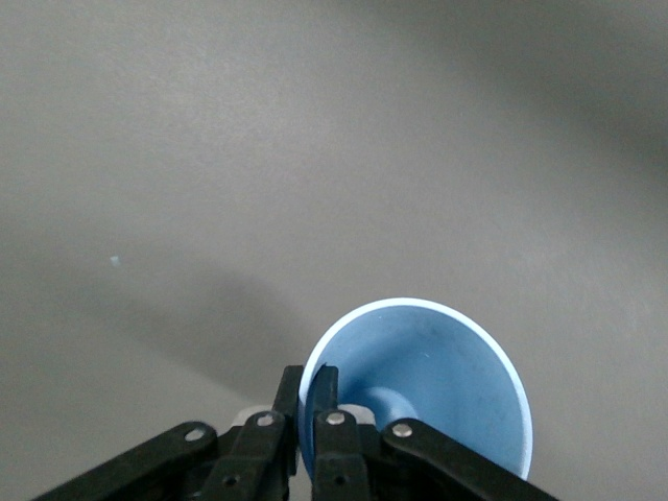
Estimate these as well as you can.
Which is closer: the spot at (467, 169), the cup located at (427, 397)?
The cup located at (427, 397), it seems.
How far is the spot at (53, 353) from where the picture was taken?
323 millimetres.
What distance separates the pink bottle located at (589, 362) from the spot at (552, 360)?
I'd need a view that shows the pink bottle, and this one doesn't.
